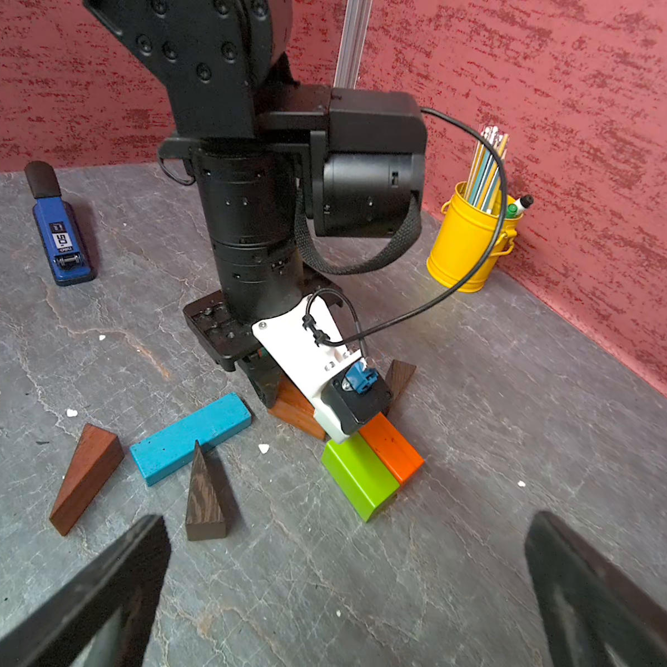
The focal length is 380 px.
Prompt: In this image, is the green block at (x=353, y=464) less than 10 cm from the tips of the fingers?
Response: nope

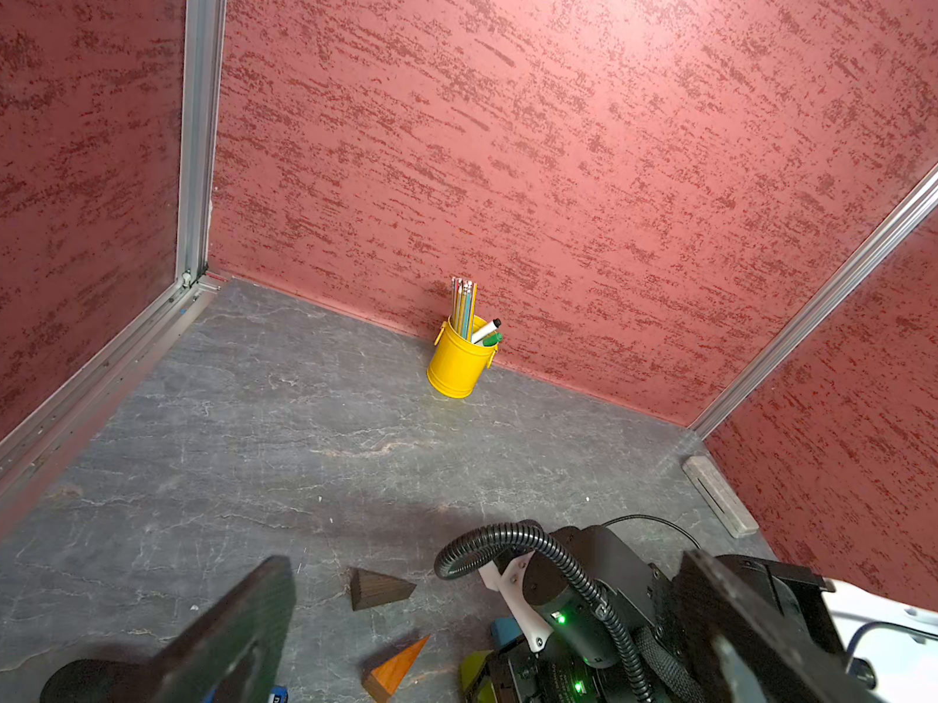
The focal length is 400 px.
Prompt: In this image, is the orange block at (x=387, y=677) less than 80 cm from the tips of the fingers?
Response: yep

